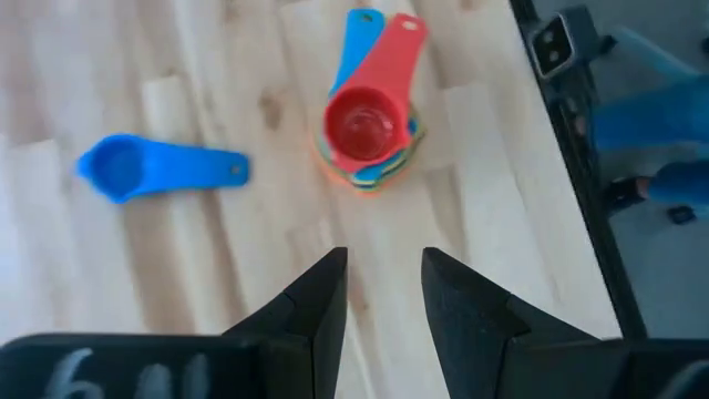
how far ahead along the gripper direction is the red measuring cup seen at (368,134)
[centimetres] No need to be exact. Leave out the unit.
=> 19
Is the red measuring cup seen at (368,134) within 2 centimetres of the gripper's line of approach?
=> yes
